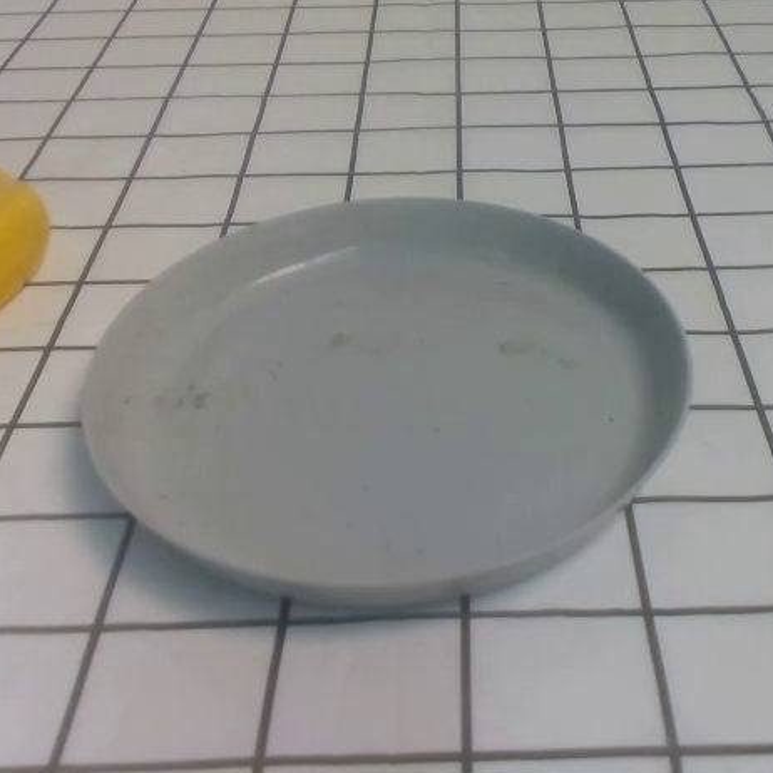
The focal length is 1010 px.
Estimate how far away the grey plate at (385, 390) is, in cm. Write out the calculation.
Physical size ≈ 18.7 cm
Edge pixels: (81, 403), (688, 403)
Apparent size = 688 - 81 = 607 px
Depth = focal length * physical size / apparent size = 1010 * 18.7 / 607 = 31.1 cm
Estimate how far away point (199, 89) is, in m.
0.521
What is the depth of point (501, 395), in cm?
34.0
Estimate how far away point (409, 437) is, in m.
0.325
